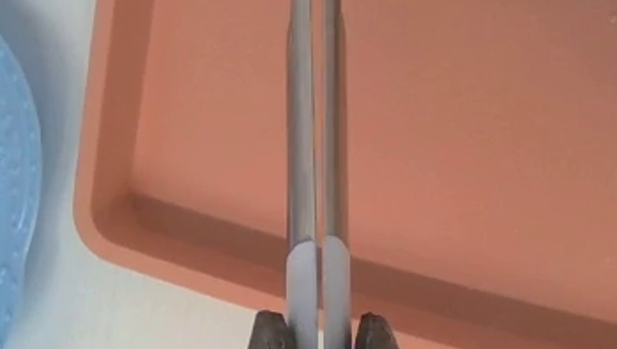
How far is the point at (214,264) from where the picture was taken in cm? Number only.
26.5

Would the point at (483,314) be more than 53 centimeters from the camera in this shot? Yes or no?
no

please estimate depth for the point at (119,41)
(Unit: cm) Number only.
27.6

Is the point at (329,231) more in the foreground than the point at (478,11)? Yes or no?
yes

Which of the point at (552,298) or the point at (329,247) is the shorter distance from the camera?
point at (329,247)

